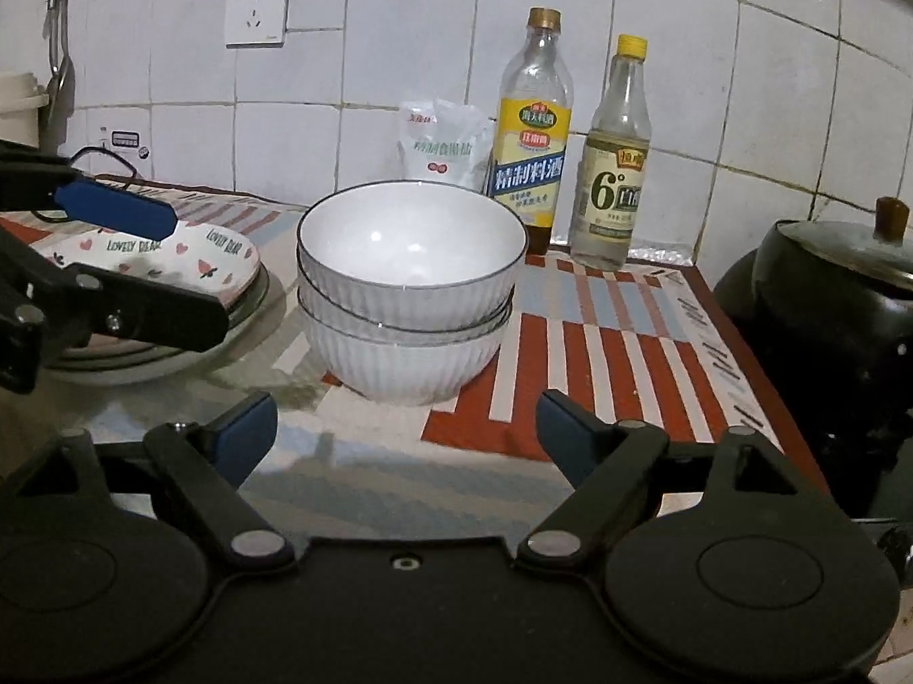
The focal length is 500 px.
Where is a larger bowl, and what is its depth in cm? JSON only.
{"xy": [410, 255], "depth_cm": 31.7}
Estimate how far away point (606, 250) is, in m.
0.499
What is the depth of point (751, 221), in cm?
50.5
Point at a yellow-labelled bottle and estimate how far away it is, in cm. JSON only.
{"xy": [537, 85], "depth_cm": 46.7}
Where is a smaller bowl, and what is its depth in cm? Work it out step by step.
Pixel: (383, 371)
Endpoints: (309, 343), (492, 357)
Apparent span = √((492 − 309)² + (357 − 343)²) = 184 px
Physical span ≈ 9.7 cm
Distance from the camera = focal length × physical span / apparent span = 500 × 9.7 / 184 = 26.4 cm
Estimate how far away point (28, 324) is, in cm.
8.5
